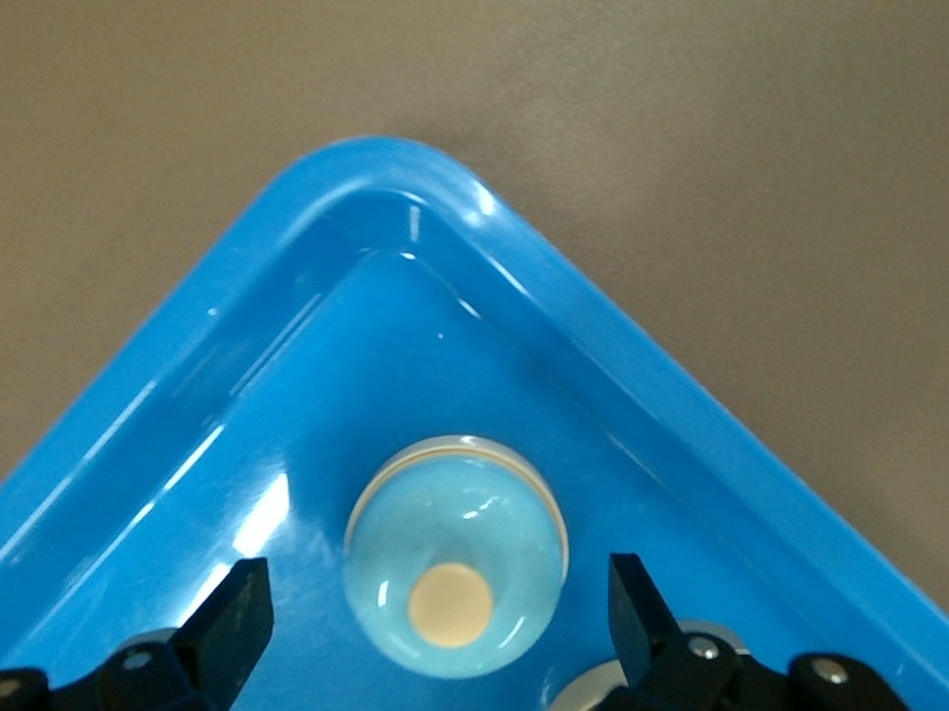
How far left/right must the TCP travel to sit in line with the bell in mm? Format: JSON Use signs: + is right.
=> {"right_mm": 5}
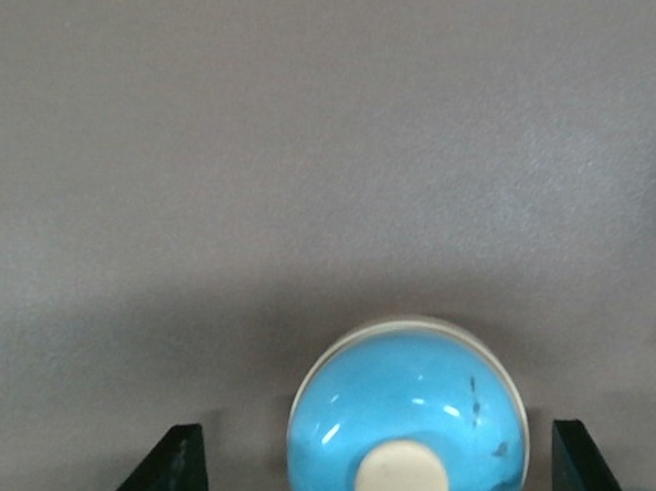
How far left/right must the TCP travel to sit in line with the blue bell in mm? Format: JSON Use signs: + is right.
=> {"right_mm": 9}
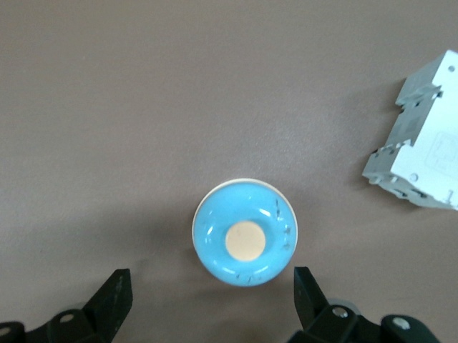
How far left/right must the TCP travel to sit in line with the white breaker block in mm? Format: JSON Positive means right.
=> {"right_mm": 111}
